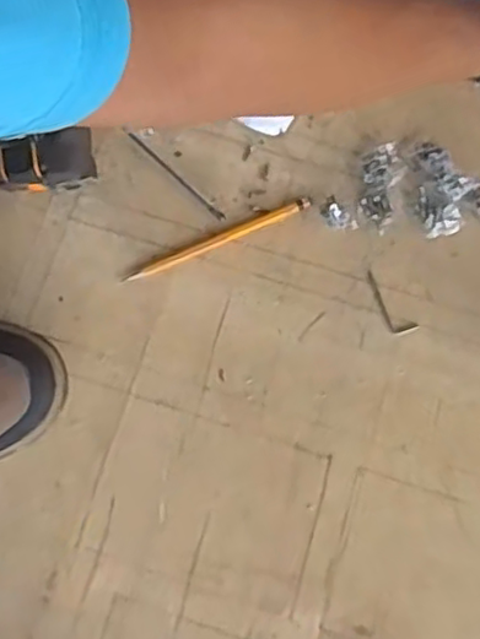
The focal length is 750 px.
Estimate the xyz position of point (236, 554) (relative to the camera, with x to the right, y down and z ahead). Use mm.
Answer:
(-2, 150, 527)

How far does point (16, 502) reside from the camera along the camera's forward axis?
1.744 feet

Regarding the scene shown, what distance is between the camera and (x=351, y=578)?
525 mm

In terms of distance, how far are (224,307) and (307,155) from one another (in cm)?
13.4

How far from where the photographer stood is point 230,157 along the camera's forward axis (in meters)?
0.565

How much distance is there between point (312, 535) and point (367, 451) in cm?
6.5

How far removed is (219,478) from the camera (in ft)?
1.753

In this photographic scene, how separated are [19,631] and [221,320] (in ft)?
0.767

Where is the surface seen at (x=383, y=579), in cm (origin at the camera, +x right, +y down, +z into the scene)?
(9.5, 16.6, 52.6)

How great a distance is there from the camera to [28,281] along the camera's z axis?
556 millimetres

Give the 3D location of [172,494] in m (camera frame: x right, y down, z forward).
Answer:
(-0.045, 0.114, 0.533)

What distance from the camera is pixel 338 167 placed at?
56.3cm

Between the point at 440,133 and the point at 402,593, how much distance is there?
32.7 cm

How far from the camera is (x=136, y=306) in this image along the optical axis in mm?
551

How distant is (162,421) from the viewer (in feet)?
1.771

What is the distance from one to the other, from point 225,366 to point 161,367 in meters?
0.045

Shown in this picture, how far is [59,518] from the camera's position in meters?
0.530

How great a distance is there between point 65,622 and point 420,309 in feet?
1.028
